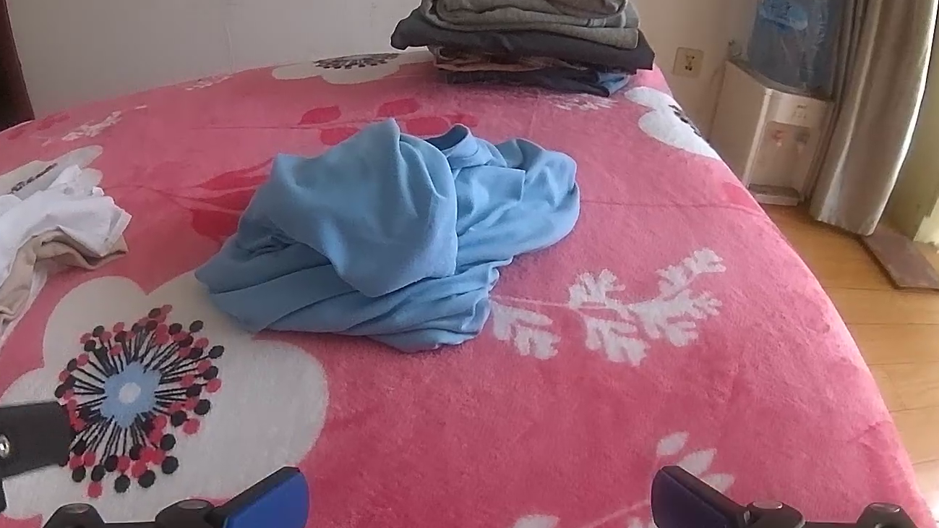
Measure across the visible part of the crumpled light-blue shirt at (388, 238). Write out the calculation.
Real size: about 12.0 cm
Edges: (374, 341), (403, 132)
Size in pixels = sqrt((403 - 374)^2 + (341 - 132)^2) = 211 px
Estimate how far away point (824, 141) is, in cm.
125.6
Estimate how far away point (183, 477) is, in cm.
24.5
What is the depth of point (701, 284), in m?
0.341
